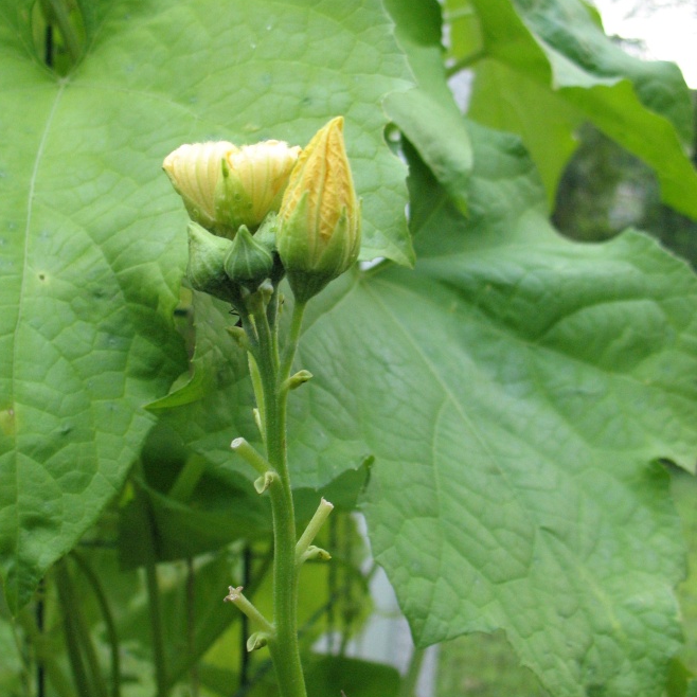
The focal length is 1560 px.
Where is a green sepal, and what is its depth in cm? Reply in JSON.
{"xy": [313, 253], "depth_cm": 36.0}
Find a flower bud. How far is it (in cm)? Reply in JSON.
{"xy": [320, 214], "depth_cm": 35.8}
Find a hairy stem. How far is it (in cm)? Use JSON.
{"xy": [287, 574], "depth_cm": 38.0}
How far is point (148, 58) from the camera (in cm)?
46.7
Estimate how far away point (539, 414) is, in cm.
52.9
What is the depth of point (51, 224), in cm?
42.8
